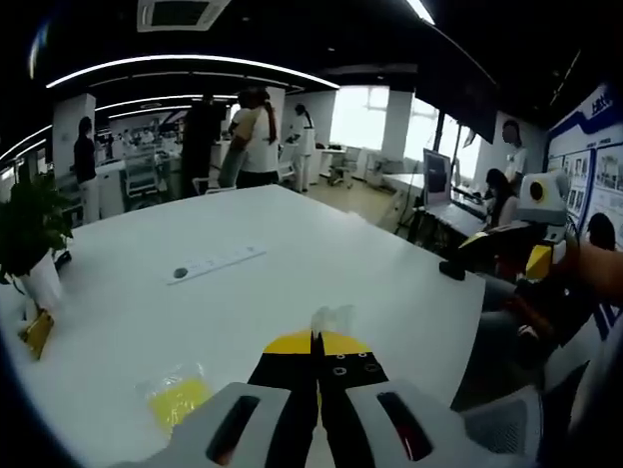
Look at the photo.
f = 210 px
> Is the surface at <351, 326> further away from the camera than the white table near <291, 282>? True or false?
false
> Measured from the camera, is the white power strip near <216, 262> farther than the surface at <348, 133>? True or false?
false
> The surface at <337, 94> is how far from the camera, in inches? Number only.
199.2
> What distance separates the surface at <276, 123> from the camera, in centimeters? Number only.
184.4
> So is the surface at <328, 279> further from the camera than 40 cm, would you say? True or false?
true
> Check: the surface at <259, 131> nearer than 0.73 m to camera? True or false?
false
